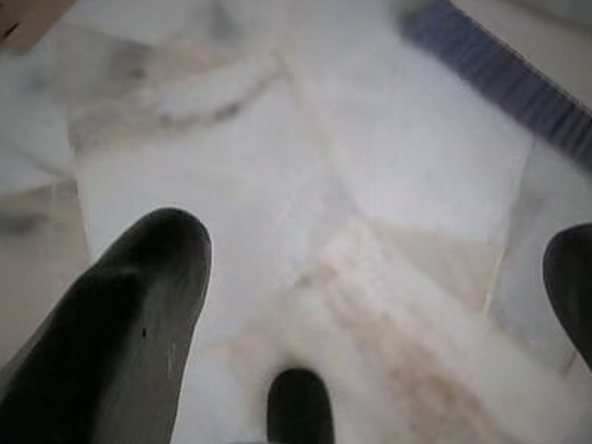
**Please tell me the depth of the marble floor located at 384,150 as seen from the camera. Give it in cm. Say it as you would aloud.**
Seventy centimetres

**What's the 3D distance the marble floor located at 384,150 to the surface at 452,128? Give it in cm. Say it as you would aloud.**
Eight centimetres

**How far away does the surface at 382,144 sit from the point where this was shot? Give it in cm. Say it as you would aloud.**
Seventy centimetres

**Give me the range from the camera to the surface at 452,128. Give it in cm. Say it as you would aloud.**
Seventy centimetres

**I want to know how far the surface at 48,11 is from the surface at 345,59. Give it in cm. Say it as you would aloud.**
Thirty-eight centimetres

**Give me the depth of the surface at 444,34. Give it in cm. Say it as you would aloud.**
Sixty-nine centimetres

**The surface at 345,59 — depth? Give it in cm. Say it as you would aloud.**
Seventy-two centimetres

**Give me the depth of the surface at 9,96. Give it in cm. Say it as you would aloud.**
Seventy-four centimetres

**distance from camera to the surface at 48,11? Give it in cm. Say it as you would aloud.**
Seventy-five centimetres

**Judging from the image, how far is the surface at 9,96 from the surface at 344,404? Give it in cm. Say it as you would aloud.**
Fifty-five centimetres

